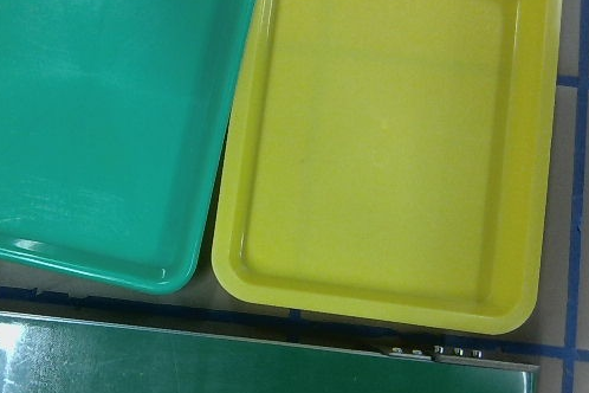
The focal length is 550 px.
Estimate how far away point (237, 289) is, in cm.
43.0
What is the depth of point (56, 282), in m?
0.455
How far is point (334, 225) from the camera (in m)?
0.463
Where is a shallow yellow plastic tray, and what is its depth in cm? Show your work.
Location: (386, 174)
Edges: (232, 113), (549, 143)
Size in pixels = √((549 − 232)² + (143 − 113)²) = 318 px
Real size ≈ 25.8 cm
Distance = focal length × real size ÷ size in pixels = 550 × 25.8 ÷ 318 = 44.6 cm
